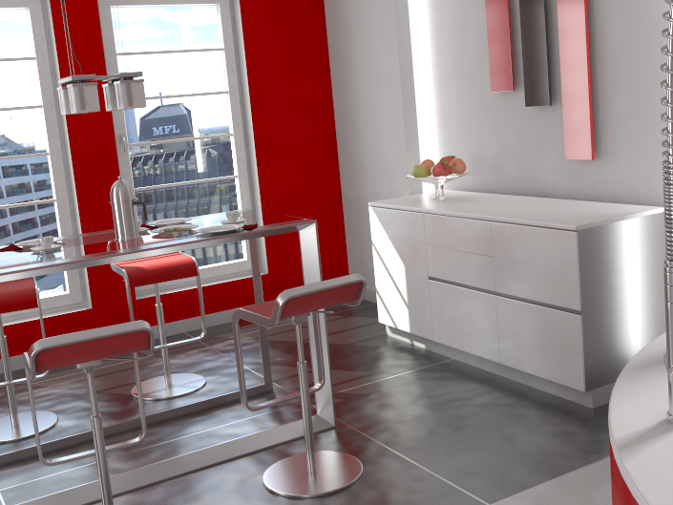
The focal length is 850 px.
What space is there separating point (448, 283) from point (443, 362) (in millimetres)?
468

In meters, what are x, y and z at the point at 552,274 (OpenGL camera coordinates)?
(1.02, -0.10, -3.98)

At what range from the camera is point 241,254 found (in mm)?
6387

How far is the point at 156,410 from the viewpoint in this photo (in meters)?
4.56

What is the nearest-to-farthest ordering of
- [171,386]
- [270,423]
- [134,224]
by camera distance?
1. [134,224]
2. [270,423]
3. [171,386]

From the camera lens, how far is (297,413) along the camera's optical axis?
4.29m

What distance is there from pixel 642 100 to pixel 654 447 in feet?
10.0

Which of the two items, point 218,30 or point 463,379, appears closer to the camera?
point 463,379

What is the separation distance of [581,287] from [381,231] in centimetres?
168

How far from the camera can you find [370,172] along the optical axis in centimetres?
617

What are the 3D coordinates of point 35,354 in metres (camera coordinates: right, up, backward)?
(-0.96, -0.33, -2.77)

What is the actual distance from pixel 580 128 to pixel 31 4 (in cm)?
353

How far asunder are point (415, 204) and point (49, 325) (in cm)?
255

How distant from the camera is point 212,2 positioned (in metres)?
6.04

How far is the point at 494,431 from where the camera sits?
150 inches

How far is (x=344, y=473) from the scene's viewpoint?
3.53 meters

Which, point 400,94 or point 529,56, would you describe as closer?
point 529,56

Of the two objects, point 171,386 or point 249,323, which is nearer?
point 249,323

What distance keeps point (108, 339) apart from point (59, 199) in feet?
10.1

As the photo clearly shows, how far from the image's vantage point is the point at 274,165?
6.30 meters

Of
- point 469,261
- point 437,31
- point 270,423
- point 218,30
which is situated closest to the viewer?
point 270,423

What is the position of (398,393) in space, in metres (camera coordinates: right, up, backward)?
(0.32, -0.73, -4.43)

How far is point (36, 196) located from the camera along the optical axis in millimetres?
5632
